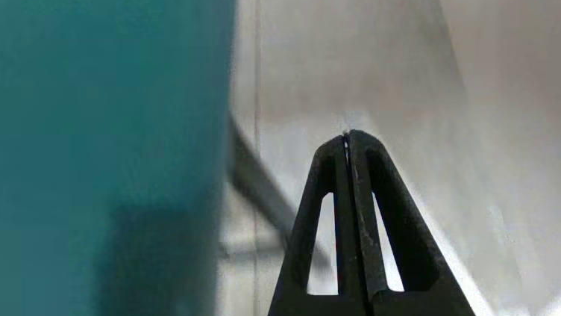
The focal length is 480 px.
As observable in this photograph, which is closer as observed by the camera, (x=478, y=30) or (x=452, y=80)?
(x=478, y=30)

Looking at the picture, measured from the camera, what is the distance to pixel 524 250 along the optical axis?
0.53 m

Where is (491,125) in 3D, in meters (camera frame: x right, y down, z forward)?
(0.276, -0.043, 0.612)

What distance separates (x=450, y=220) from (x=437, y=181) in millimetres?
70

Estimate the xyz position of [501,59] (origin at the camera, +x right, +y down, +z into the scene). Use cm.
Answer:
(25.6, -11.4, 54.1)

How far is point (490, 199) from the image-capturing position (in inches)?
28.56

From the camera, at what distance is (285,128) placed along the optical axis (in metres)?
0.88

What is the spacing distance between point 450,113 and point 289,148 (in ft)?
0.95

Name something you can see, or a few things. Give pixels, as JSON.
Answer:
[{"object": "teal padding", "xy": [16, 119]}]

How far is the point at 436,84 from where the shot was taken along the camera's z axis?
2.860 ft

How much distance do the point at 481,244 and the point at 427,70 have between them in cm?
35.5

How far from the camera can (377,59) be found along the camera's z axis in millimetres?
932

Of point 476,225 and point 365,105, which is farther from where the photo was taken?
point 365,105

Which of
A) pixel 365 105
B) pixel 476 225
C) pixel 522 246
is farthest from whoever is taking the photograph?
pixel 365 105

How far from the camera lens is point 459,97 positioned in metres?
0.84

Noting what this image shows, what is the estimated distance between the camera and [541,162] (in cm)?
44.8

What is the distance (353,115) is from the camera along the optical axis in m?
0.87

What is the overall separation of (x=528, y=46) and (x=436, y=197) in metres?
0.34
